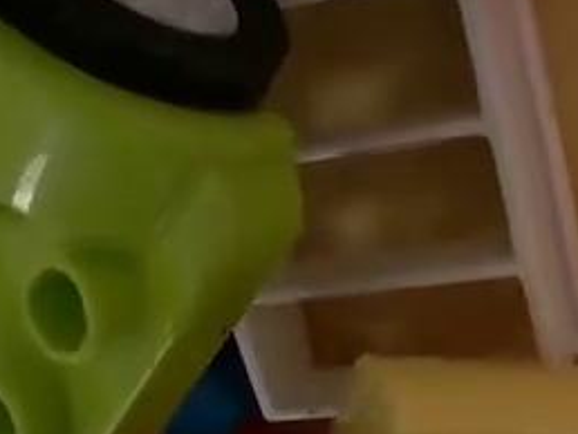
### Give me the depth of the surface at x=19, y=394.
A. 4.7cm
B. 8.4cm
B. 8.4cm

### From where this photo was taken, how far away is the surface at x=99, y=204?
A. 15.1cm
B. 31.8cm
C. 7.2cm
C. 7.2cm

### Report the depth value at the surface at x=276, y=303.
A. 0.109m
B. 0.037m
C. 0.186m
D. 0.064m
A. 0.109m

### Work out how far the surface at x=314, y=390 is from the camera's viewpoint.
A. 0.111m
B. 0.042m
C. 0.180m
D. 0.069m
A. 0.111m

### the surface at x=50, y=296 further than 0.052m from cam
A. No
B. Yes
B. Yes

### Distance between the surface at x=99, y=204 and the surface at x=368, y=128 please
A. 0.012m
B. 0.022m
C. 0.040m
C. 0.040m

